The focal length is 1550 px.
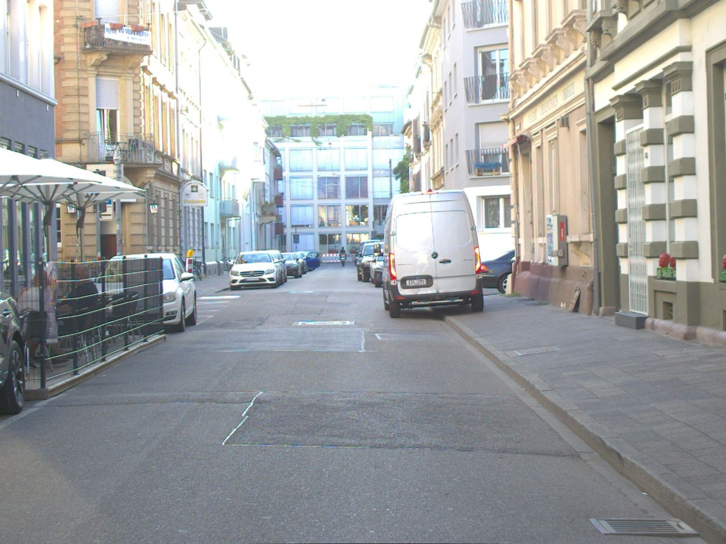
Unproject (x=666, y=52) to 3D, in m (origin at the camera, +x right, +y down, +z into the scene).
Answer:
(4.20, -3.01, 21.48)

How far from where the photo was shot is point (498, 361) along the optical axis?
22167 mm

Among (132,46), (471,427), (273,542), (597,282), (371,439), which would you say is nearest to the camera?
(273,542)

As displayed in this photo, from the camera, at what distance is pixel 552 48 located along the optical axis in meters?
35.7

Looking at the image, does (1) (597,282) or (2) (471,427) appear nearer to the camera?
(2) (471,427)

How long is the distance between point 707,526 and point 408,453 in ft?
11.9

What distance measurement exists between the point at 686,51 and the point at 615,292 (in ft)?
25.4

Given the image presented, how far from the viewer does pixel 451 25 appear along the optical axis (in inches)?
2712

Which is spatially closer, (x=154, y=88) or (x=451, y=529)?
(x=451, y=529)

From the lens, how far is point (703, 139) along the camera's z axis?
64.6 ft

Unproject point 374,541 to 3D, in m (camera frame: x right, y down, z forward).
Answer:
(0.06, 1.46, 8.45)

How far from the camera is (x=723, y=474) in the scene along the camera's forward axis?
1063cm

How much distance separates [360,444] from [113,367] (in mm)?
7542

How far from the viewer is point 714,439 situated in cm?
1211

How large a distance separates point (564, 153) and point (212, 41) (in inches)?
1799

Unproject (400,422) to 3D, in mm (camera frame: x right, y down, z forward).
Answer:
(339, 1359, 14097)

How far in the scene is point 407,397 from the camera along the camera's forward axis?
1672 centimetres

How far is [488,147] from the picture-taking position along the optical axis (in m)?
55.8

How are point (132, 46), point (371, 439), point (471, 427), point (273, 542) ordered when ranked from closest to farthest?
point (273, 542)
point (371, 439)
point (471, 427)
point (132, 46)

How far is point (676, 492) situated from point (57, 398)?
7978mm

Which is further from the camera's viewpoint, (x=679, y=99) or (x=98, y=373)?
(x=679, y=99)

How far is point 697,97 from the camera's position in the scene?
19700mm

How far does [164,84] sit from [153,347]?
36.4 meters
